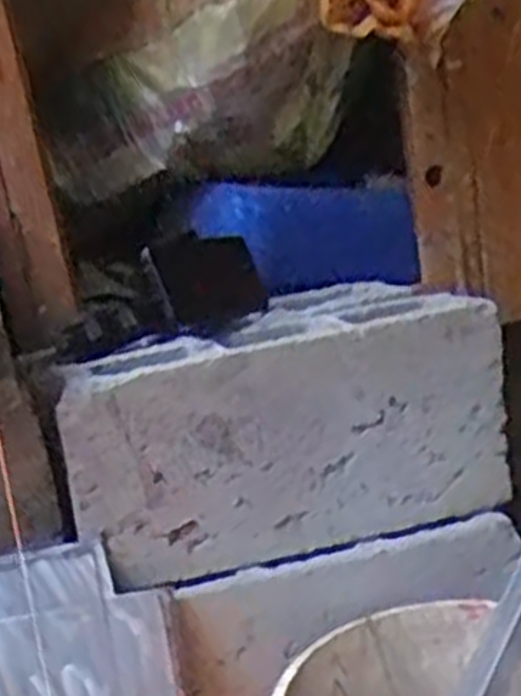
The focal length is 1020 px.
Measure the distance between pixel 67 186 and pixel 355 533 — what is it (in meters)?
0.466

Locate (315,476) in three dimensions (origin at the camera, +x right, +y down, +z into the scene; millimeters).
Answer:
(49, 113, 899)

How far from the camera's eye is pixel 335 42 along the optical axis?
3.624 feet

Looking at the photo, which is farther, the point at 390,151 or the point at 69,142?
the point at 390,151

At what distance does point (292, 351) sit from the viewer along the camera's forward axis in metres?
0.870

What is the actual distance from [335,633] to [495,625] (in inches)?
5.28

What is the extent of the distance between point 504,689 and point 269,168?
0.581m

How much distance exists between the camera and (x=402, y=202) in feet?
4.015

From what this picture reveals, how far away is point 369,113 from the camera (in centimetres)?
117.1

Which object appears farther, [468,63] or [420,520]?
[468,63]

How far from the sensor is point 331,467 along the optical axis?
901 millimetres

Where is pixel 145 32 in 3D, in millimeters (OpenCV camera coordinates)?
(-119, -320, 1078)

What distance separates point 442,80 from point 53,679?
2.324 ft

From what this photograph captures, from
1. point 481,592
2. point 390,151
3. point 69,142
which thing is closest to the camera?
point 481,592

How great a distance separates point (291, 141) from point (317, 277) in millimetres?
161

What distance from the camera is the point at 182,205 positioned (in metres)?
1.079

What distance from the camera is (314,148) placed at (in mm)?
1133

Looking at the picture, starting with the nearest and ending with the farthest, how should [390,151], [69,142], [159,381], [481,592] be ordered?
1. [159,381]
2. [481,592]
3. [69,142]
4. [390,151]

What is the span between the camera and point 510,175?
3.817 ft

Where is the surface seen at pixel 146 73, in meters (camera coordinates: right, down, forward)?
(-0.117, -0.276, 1.064)

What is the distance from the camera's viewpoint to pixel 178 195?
1073 millimetres

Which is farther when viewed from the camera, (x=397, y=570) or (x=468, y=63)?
(x=468, y=63)

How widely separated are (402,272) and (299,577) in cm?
47.2
